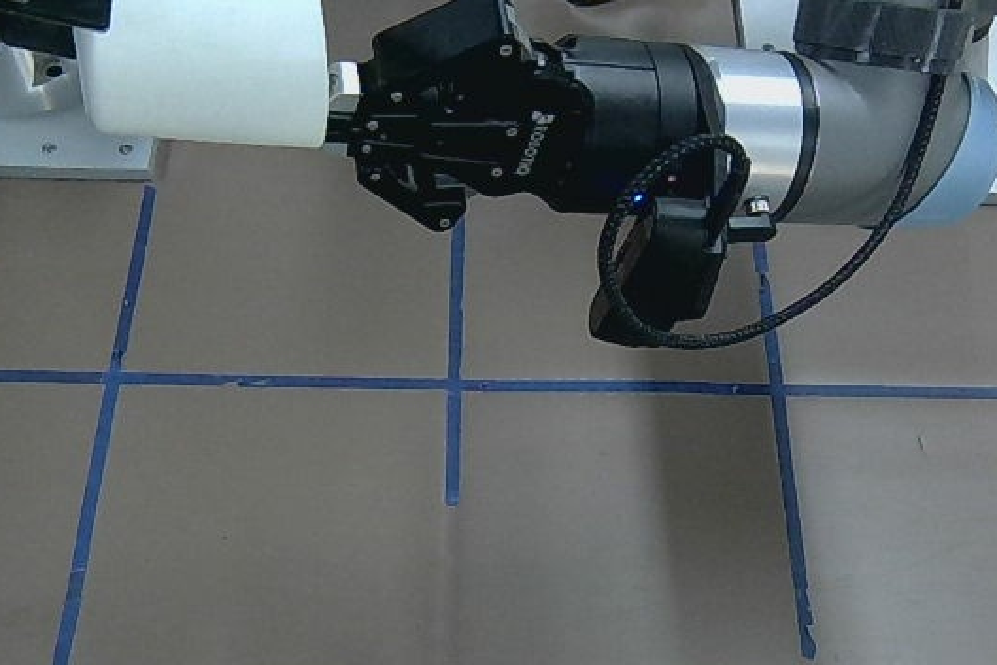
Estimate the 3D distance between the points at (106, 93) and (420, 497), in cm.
48.1
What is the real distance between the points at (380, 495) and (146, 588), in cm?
16.8
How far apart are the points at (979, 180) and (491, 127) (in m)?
0.233
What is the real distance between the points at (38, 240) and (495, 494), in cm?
42.1
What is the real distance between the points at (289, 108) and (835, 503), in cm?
56.2
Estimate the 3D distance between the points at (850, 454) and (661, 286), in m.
0.448
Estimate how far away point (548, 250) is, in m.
1.032
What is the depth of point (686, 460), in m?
0.946
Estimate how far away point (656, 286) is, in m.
0.539
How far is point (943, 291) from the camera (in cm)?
103.7
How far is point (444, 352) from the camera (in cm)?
98.4
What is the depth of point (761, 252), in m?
1.043
